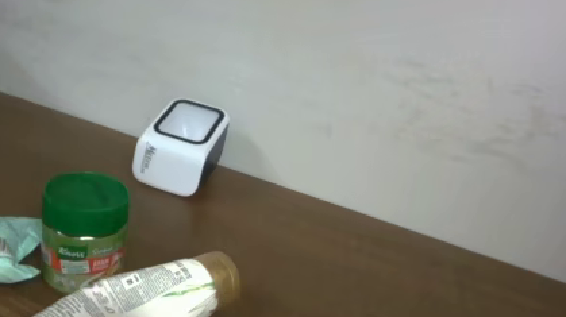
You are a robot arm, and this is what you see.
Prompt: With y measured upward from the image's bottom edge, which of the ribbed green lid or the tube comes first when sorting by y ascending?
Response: The tube.

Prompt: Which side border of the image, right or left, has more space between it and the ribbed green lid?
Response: Right.

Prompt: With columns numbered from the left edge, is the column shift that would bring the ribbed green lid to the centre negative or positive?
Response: Positive.

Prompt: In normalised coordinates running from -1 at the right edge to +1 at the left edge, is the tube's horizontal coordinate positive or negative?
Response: Positive.

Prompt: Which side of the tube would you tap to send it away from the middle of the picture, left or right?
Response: Right.

